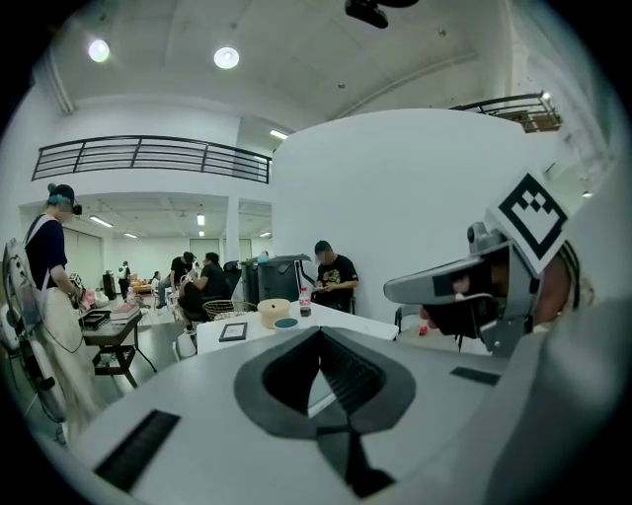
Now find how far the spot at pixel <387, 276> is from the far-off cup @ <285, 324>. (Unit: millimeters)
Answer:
approx 1243 millimeters
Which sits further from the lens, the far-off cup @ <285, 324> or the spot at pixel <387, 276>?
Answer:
I'd go with the spot at pixel <387, 276>.
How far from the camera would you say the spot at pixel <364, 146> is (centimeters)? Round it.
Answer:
Roughly 151 centimeters.
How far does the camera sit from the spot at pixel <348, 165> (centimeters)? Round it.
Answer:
Roughly 170 centimeters from the viewpoint.
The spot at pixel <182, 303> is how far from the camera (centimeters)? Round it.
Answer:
The depth is 134 centimeters.
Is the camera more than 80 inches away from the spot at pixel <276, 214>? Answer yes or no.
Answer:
yes
